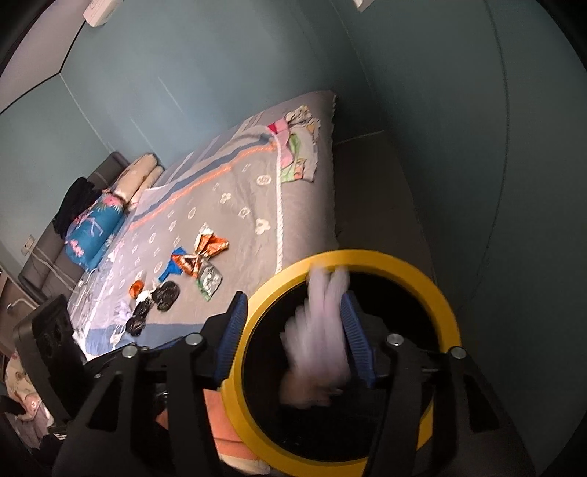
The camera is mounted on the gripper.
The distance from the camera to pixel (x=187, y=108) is 156 centimeters.
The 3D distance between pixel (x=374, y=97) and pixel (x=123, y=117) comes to 240 centimeters.
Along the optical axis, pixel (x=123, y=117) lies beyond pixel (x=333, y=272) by 131 centimeters.
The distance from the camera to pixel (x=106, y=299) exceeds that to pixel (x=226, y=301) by 36 centimeters.
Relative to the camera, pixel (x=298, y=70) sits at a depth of 128 centimeters.
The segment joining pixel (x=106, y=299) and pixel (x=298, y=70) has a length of 182 centimeters.
